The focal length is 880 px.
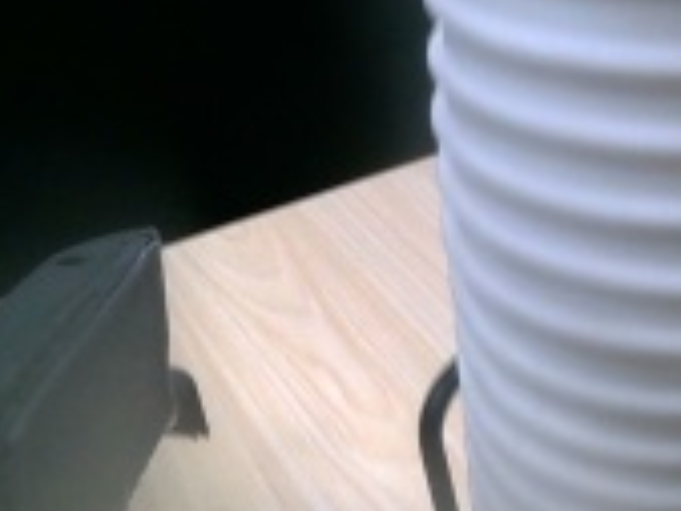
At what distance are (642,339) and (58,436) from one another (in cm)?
9.8

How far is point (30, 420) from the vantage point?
0.233 feet

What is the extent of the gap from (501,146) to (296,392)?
29.8cm

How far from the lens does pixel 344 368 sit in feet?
1.42

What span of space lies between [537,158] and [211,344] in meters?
0.35

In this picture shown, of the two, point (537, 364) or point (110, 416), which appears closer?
point (110, 416)

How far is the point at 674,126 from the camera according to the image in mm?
121

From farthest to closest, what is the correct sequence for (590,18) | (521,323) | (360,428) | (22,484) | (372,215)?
(372,215), (360,428), (521,323), (590,18), (22,484)

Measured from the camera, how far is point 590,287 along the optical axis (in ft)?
0.46

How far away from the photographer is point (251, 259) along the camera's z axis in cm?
52.6

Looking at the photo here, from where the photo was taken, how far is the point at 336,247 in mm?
524

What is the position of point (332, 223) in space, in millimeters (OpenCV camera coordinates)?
(-3, -20, 545)

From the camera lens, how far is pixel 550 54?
0.407 ft

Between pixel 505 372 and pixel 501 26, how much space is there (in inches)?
2.65

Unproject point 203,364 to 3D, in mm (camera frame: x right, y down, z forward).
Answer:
(-67, 54, 450)

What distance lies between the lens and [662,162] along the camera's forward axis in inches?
4.90

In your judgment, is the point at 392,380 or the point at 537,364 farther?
the point at 392,380

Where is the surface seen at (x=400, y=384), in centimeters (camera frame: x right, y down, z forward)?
(3.0, 6.1, 41.7)

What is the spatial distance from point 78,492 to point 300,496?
30.1 cm

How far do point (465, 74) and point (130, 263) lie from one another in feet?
0.24

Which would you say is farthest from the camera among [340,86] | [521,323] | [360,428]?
[340,86]

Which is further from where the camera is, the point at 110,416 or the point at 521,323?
the point at 521,323

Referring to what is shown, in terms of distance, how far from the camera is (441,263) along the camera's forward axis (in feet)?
1.62
